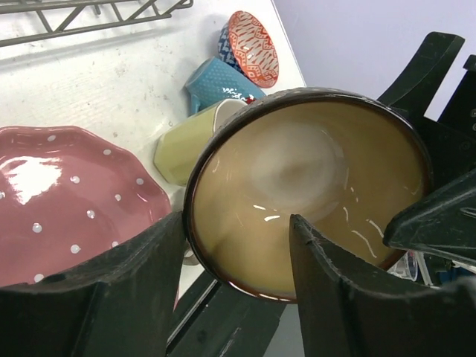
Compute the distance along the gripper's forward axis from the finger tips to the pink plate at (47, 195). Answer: That'd be 6.1 centimetres.
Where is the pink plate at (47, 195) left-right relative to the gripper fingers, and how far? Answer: 14.7 centimetres to the left.
